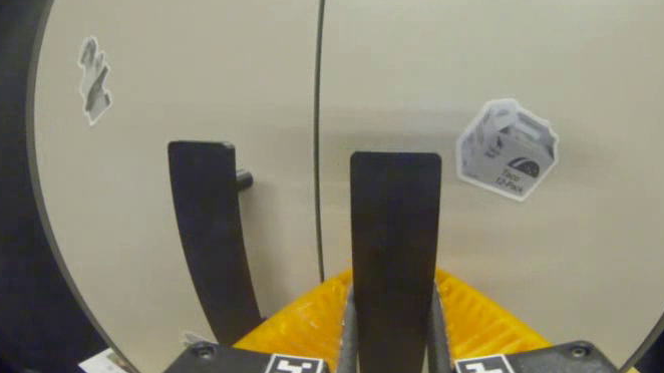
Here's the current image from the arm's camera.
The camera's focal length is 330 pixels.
is the spot at column 208, row 65 more distant from the lens than the spot at column 309, row 325
True or false?

True

is the spot at column 132, row 283 more distant from the lens than the spot at column 352, row 189
True or false?

True

How far does the spot at column 352, row 189 sit from the spot at column 208, row 65? No need to be exact. Say it as you would aloud.

One hundred two millimetres

How far into the scene is the spot at column 635, row 42, counting from the camera? No need to be exact. Say it as you would aloud.

Ninety-two millimetres

